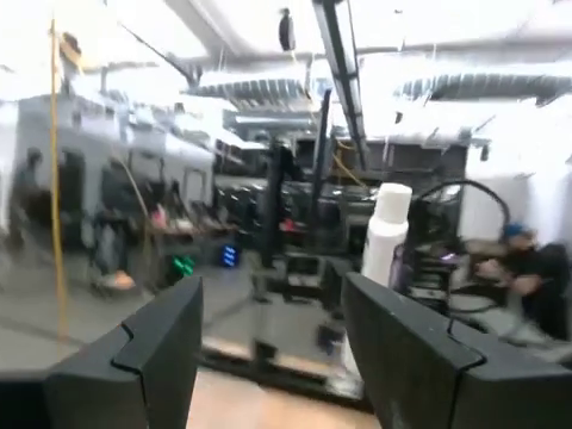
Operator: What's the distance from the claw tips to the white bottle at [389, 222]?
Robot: Approx. 25.7cm.
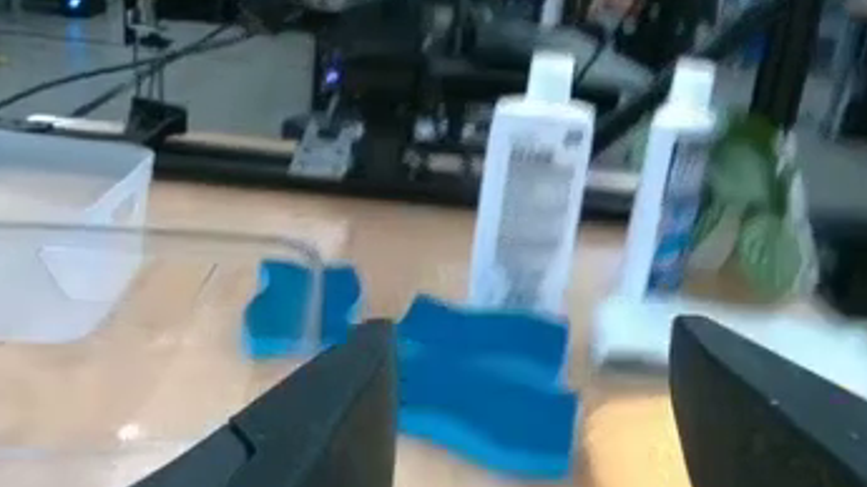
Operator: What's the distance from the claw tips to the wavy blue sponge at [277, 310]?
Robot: Approx. 39.9cm.
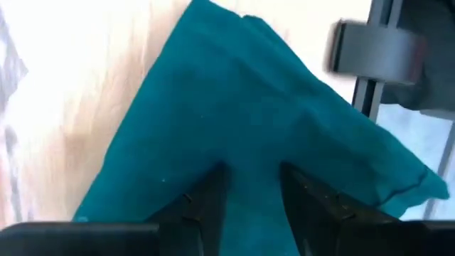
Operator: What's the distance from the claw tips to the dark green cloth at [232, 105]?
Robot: Approx. 3.5cm.
